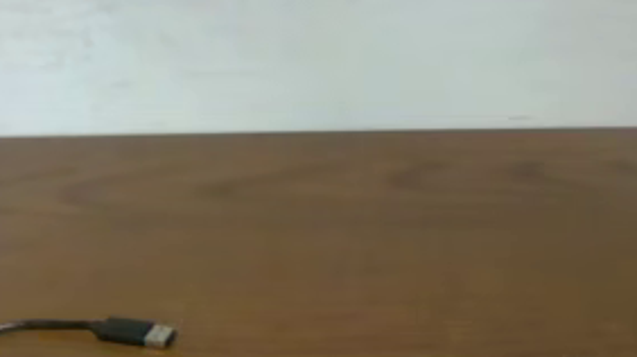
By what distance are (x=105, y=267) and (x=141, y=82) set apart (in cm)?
21.5

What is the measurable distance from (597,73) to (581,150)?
0.068 m

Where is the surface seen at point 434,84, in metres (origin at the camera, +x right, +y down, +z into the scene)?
(0.096, -0.076, 0.603)

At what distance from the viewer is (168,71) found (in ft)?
2.043

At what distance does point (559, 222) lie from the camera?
46.9cm

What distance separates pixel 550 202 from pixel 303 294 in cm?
19.0

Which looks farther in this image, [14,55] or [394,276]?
[14,55]

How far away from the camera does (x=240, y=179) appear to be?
1.830ft

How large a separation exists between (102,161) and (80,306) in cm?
19.8

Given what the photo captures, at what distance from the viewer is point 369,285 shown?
42.2cm

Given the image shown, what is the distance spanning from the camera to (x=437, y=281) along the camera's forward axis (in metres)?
0.419

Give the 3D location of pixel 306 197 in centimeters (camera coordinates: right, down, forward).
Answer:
(-0.7, 1.4, 52.5)

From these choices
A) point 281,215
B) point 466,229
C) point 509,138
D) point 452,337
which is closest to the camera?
point 452,337

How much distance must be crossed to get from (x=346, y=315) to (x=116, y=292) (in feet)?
0.454

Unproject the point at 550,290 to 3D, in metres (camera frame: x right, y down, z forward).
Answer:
(0.132, 0.063, 0.403)

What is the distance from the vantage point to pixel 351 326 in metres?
0.388

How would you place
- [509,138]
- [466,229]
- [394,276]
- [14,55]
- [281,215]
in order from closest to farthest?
[394,276] < [466,229] < [281,215] < [509,138] < [14,55]

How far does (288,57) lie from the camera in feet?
1.991

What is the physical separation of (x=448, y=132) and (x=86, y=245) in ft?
0.973

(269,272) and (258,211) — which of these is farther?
(258,211)

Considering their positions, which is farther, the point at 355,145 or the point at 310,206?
the point at 355,145

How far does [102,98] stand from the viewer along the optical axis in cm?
63.9

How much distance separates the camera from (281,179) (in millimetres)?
553
